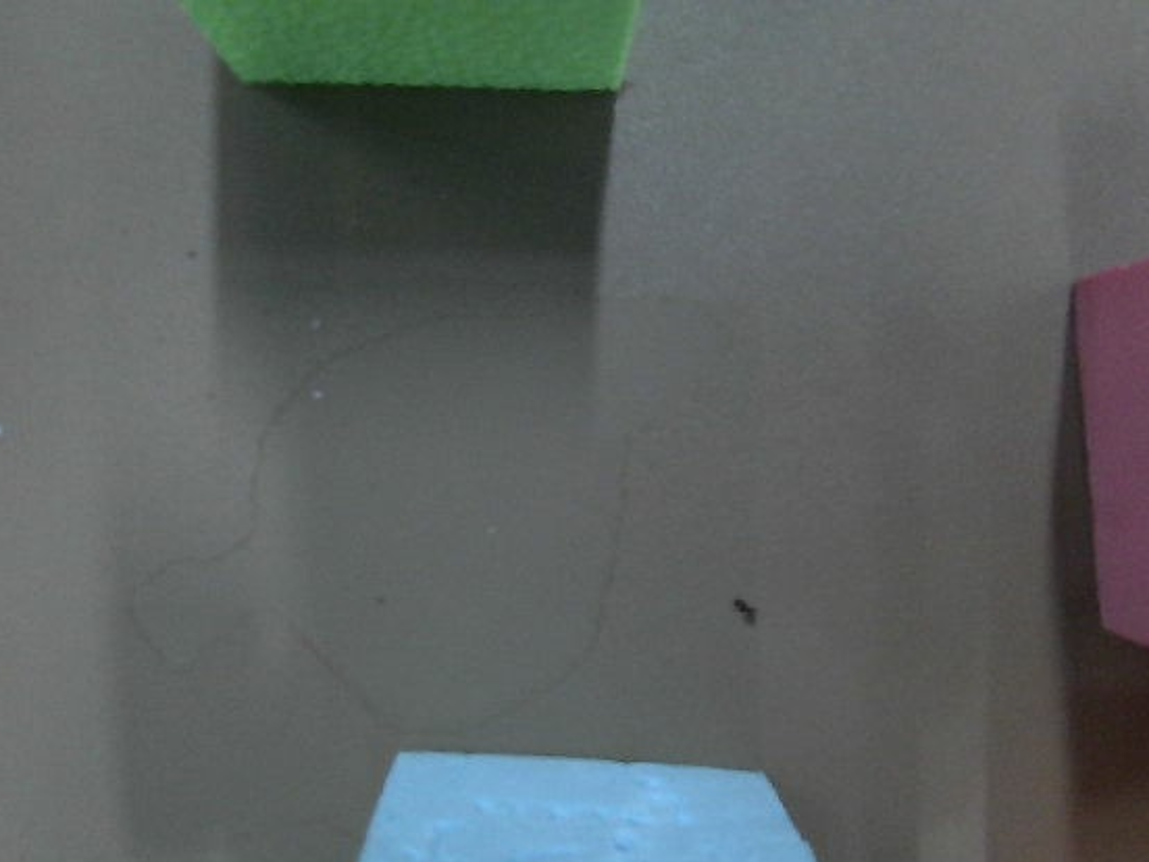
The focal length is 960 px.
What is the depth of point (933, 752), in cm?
16.5
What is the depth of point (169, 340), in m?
0.156
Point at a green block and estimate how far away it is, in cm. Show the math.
Position in the image: (411, 42)
Opposite edges: (213, 44), (629, 44)
Apparent size = 629 - 213 = 416 px
Real size ~ 6.0 cm
Distance from the camera = focal length * real size / apparent size = 960 * 6.0 / 416 = 13.8 cm
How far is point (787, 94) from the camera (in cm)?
15.6
